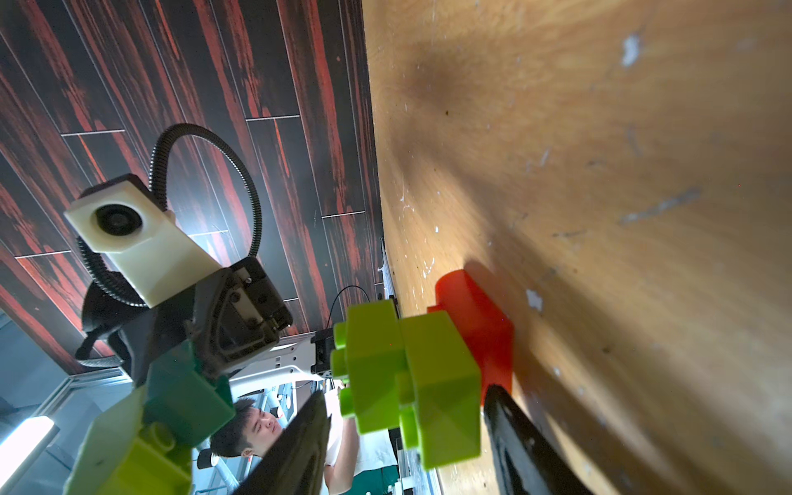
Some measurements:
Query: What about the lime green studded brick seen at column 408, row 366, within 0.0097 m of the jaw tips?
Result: no
